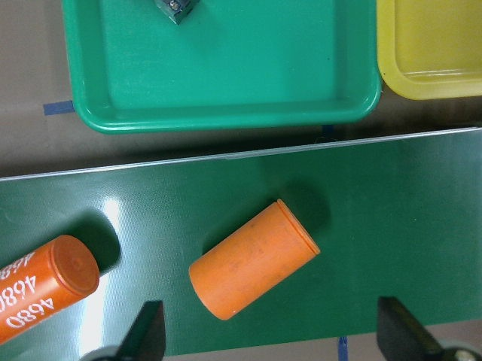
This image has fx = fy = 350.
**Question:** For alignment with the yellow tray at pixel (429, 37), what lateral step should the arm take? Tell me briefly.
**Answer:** Looks like 6.0 inches to the right.

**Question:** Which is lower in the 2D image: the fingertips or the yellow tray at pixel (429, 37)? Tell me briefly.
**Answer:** In the 2D image, the fingertips appear lower than the yellow tray at pixel (429, 37).

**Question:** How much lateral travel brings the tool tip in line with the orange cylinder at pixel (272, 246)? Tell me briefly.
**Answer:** Best guess: 0.3 inches to the right.

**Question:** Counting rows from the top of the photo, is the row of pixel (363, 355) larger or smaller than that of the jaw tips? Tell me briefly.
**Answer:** The row number is larger for pixel (363, 355).

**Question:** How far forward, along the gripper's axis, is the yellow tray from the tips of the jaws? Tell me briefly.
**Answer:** About 6.5 inches, forward only.

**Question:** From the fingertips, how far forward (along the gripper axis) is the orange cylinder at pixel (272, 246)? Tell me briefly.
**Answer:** Looks like 2.8 inches.

